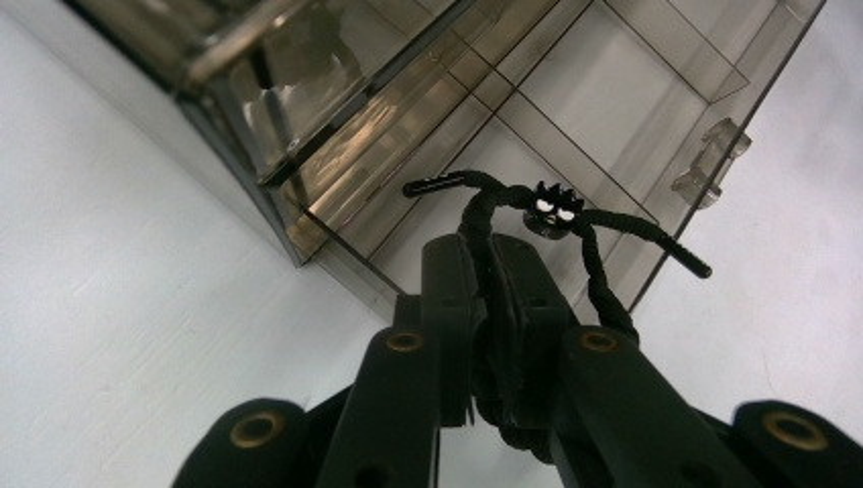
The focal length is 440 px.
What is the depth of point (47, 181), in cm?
12.3
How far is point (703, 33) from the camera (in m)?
0.184
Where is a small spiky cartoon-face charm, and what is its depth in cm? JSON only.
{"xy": [556, 208], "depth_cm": 10.5}
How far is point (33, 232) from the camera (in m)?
0.120
